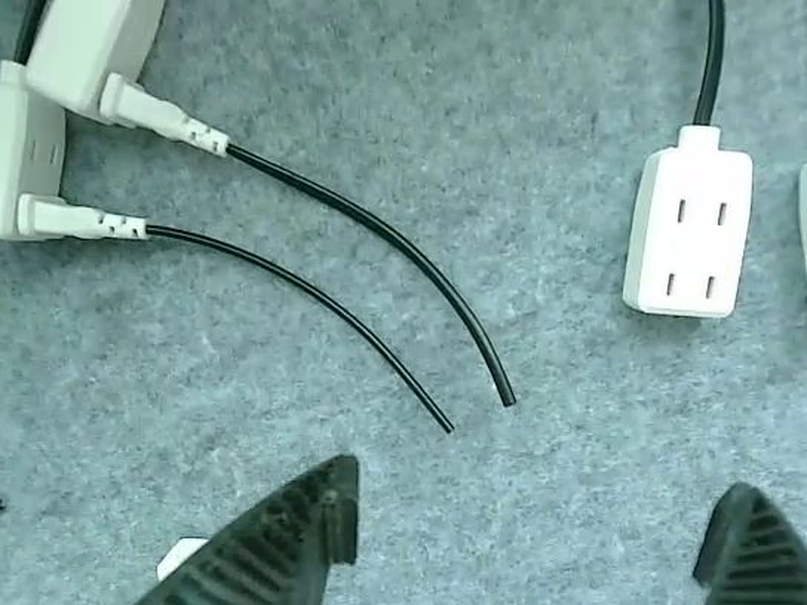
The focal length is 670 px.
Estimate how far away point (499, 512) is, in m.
0.246
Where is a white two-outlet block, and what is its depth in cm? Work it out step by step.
Location: (693, 200)
Edges: (676, 315), (705, 126)
Apparent size = √((705 − 676)² + (315 − 126)²) = 191 px
Real size ≈ 5.7 cm
Distance from the camera = focal length × real size ÷ apparent size = 670 × 5.7 ÷ 191 = 20.0 cm
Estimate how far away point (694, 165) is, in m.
0.198
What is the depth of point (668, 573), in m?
0.244
